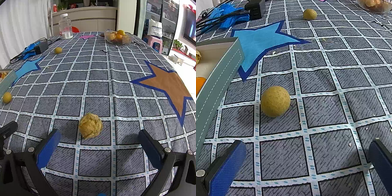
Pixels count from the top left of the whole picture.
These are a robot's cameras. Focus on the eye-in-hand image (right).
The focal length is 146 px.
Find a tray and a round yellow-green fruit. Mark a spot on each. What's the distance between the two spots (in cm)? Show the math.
Tray: pixel (216, 78), depth ≈ 12.7 cm
Round yellow-green fruit: pixel (275, 101), depth ≈ 11.7 cm
Gap in the image plane ≈ 7.1 cm
Depth gap = 12.7 - 11.7 = 1.0 cm
Distance = √(gap in the image plane² + depth gap²) = √(7.1² + 1.0²) = 7.2 cm
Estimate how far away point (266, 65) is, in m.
0.17
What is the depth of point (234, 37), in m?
0.16
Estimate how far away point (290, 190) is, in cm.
9.2
